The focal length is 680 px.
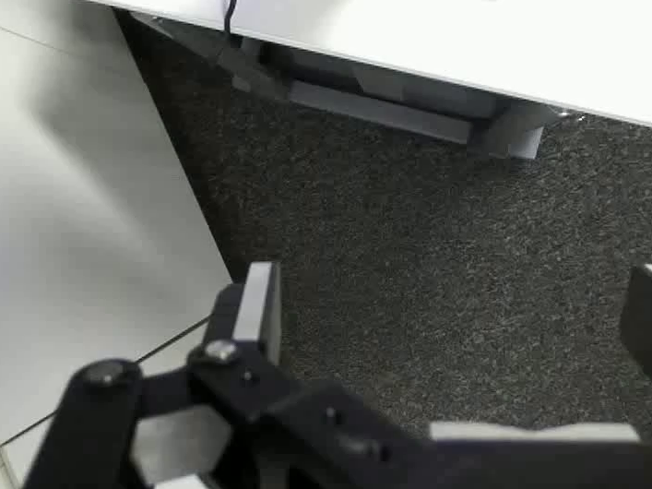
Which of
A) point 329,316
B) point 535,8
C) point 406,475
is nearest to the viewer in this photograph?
point 406,475

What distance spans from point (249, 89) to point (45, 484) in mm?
1289

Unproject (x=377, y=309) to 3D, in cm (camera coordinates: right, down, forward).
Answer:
(10.2, 12.8, 133.6)

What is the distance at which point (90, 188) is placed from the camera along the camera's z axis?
2.878ft

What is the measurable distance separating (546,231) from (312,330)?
49.6 cm

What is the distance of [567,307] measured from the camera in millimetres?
1277

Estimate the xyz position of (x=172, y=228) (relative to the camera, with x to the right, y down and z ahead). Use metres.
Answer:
(-0.249, -0.027, 1.100)

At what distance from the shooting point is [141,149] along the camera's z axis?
111.9 cm

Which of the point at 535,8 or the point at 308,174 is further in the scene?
the point at 308,174

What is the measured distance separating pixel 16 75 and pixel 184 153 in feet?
1.863

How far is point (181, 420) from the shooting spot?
0.113m

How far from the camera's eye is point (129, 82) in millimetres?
1199

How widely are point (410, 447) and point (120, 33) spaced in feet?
4.329

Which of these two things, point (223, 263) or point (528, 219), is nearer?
point (528, 219)

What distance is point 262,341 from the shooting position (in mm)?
126

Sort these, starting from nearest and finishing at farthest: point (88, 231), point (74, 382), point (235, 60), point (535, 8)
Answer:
1. point (74, 382)
2. point (535, 8)
3. point (88, 231)
4. point (235, 60)

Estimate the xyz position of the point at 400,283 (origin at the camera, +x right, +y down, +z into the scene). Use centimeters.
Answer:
(14.6, 7.6, 132.4)

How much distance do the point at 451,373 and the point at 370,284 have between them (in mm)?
233

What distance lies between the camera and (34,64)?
34.19 inches

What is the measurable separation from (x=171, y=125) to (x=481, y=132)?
61.8 centimetres

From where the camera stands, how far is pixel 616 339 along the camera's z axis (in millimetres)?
1268

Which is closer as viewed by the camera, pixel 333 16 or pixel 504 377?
pixel 333 16

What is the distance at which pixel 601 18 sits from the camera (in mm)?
529
